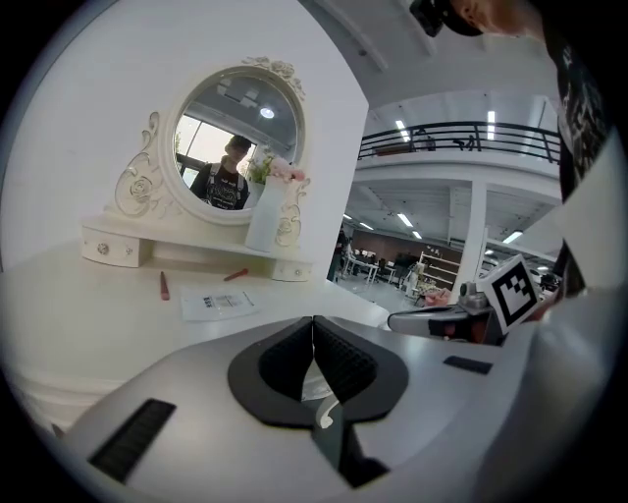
What's the z-distance of the spot at [339, 227] from the camera (inches)? A rough figure will do.
Its depth is about 34 inches.

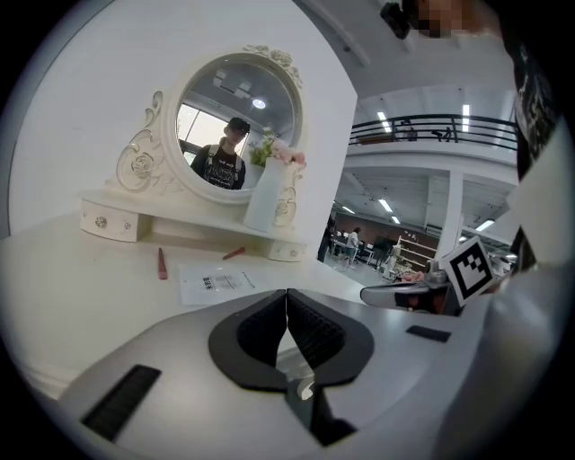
What's the z-distance of the spot at [240, 314] from the camera (inches)? A rough figure will do.
Its depth is about 3 inches.

